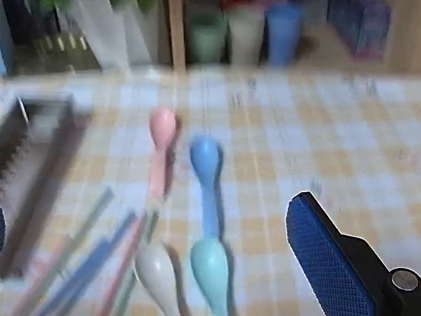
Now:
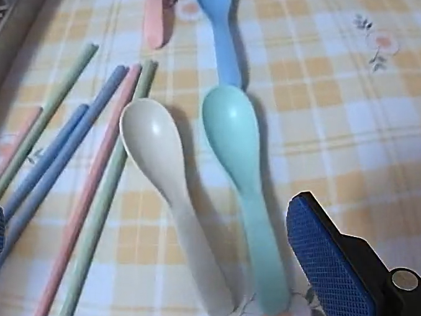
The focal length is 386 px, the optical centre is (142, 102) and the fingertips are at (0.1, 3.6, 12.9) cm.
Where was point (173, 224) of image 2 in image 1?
out of view
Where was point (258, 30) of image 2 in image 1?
[235, 190]
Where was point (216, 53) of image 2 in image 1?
[202, 209]
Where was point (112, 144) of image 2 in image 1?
[125, 270]
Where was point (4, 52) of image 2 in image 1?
[37, 183]
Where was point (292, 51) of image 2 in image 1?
[258, 209]
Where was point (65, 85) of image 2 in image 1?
[87, 220]
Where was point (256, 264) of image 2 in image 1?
out of view
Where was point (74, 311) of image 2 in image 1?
out of view
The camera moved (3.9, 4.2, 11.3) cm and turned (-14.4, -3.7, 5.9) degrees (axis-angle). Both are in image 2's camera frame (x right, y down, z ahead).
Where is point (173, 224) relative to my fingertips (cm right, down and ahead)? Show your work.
Same point in image 1: out of view, so can't triangulate
Estimated depth ≈ 22.2 cm
Right of the camera ≈ 1.9 cm
Down from the camera ≈ 7.3 cm
Offset = (right, down, depth) − fingertips = (1.9, 7.3, 22.2) − (0.1, 3.6, 12.9) = (1.8, 3.7, 9.3) cm
Between the fingers? no
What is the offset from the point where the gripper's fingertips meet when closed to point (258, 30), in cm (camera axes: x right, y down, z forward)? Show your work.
Same point in image 1: (235, 190)
Lens distortion: too large to triangulate
Estimated depth ≈ 31.4 cm
Right of the camera ≈ 9.9 cm
Down from the camera ≈ -6.2 cm
Offset = (right, down, depth) − fingertips = (9.9, -6.2, 31.4) − (0.1, 3.6, 12.9) = (9.8, -9.8, 18.5) cm
Between the fingers? no
